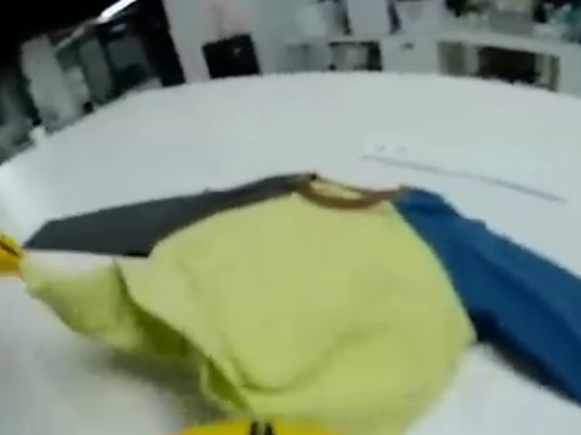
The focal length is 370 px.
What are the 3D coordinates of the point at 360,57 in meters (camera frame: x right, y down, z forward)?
(0.654, -1.450, 3.028)

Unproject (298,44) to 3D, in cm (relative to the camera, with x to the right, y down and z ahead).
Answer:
(8.7, -136.7, 262.4)

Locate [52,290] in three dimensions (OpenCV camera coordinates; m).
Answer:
(-0.172, 0.051, 0.219)

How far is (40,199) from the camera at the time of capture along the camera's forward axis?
66.3cm

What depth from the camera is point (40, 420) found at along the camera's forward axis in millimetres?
208

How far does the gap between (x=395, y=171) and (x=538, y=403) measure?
0.345 m

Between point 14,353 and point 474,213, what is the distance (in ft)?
1.680

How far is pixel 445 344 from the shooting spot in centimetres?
22.6

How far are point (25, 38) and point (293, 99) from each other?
524.0 centimetres

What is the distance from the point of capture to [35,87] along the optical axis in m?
4.103

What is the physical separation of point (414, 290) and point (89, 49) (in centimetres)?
572.1

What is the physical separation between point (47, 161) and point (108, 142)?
25.8cm

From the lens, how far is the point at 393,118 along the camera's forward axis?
65.4cm

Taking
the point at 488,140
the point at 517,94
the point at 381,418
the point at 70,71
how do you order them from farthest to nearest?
the point at 70,71
the point at 517,94
the point at 488,140
the point at 381,418

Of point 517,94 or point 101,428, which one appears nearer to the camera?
point 101,428

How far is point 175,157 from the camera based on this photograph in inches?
26.25

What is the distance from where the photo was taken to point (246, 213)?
1.394ft

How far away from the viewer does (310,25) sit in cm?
242.4

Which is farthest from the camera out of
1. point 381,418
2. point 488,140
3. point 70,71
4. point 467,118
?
point 70,71

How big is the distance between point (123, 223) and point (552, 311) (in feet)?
1.667

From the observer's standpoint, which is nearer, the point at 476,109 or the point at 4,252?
the point at 4,252

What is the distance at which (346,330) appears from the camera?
256 millimetres

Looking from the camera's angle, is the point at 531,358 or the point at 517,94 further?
the point at 517,94
